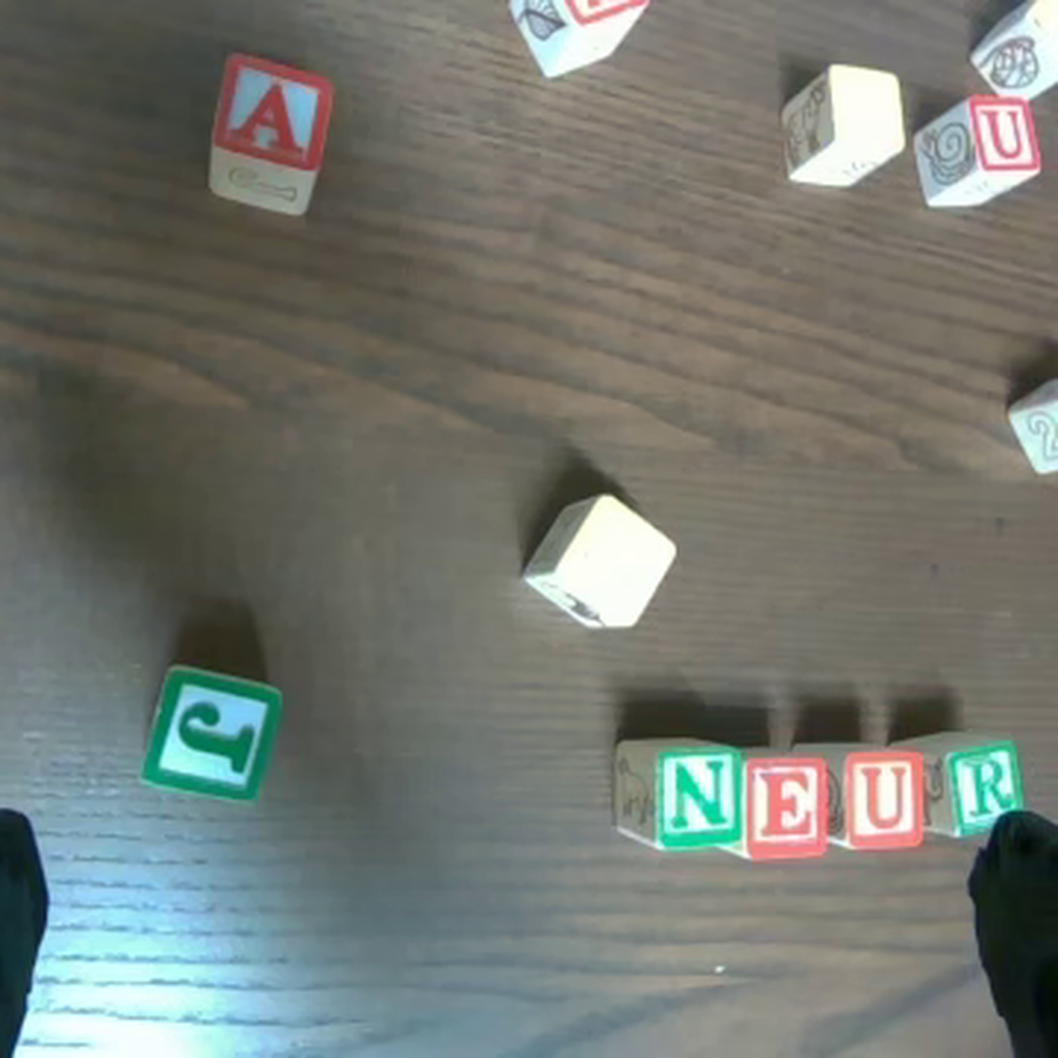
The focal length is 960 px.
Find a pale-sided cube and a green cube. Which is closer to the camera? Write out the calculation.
Pale-sided cube: at (601, 559), depth ≈ 28.7 cm
Green cube: at (216, 718), depth ≈ 24.8 cm
Depths: 24.8 < 28.7
Closer to the camera: green cube
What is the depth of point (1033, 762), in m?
0.369
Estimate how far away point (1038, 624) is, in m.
0.377
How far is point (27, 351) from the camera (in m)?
0.271
